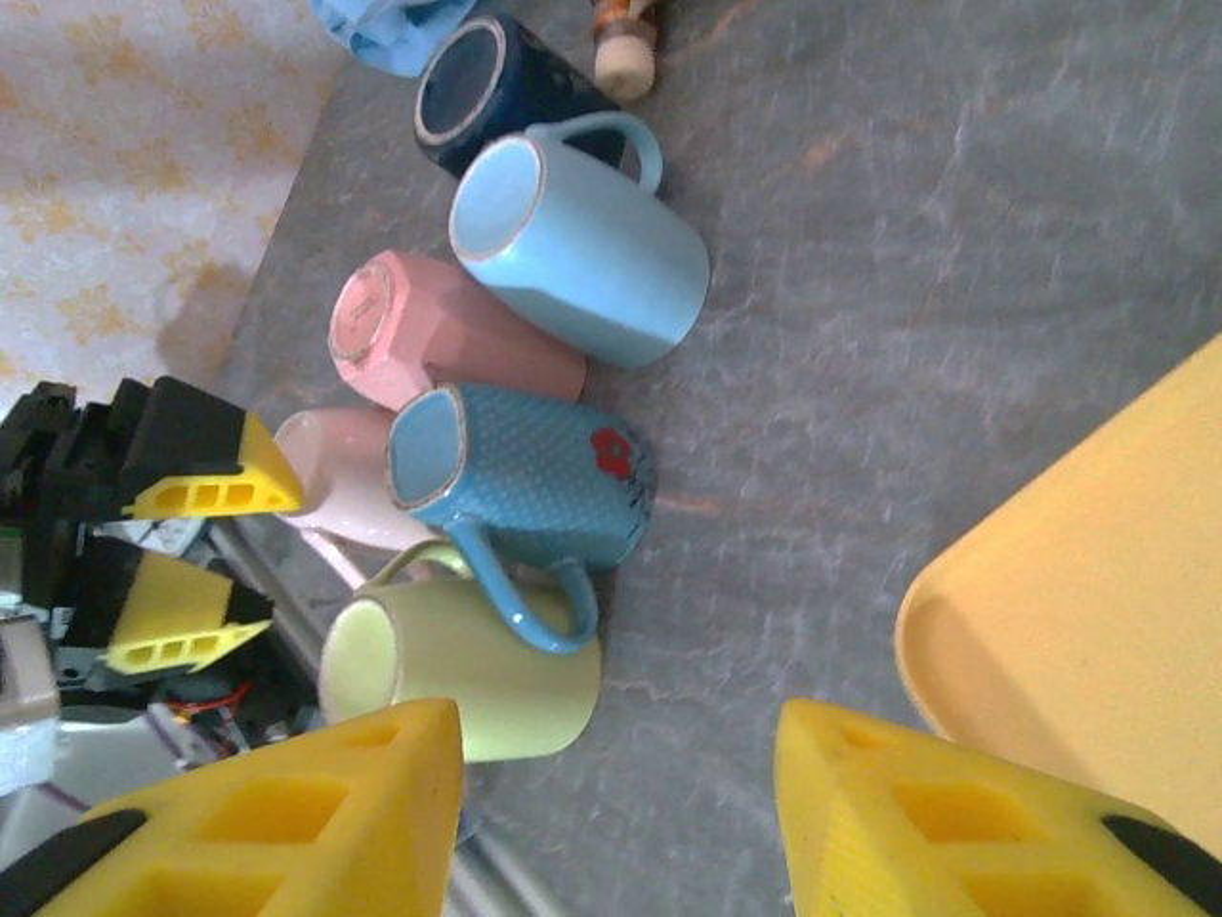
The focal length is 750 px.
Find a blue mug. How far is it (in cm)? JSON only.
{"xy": [493, 81], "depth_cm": 36.3}
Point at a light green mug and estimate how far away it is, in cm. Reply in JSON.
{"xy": [409, 640], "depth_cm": 28.6}
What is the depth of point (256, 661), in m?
0.521
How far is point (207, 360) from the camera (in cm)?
75.6
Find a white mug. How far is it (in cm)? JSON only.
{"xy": [333, 447], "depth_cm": 35.7}
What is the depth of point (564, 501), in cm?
31.3
